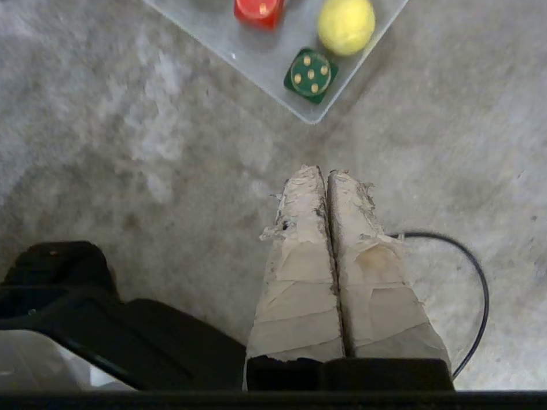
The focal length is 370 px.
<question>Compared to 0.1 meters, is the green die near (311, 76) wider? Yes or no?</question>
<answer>No</answer>
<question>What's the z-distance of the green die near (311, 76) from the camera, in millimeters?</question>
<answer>413 millimeters from the camera.</answer>
